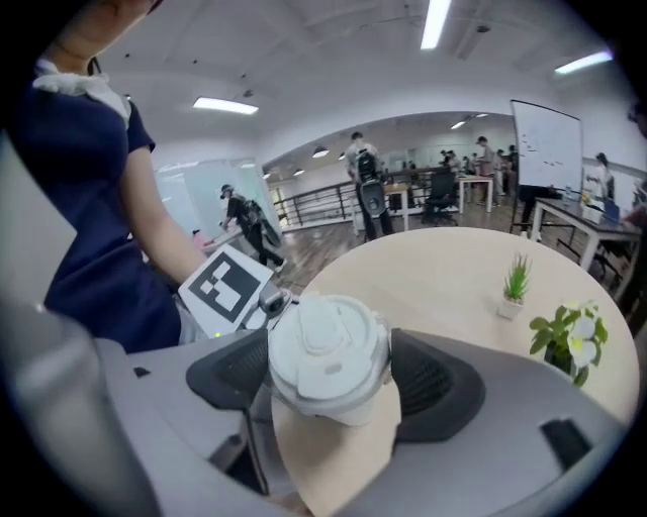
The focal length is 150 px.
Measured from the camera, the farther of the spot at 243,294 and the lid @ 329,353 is the spot at 243,294.
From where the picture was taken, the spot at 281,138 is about 9.8 feet away.
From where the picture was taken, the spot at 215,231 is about 8.7 feet away.
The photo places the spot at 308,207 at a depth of 13.9 feet.
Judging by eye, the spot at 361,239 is 8.5 feet from the camera.
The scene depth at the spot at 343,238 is 9.5 feet.
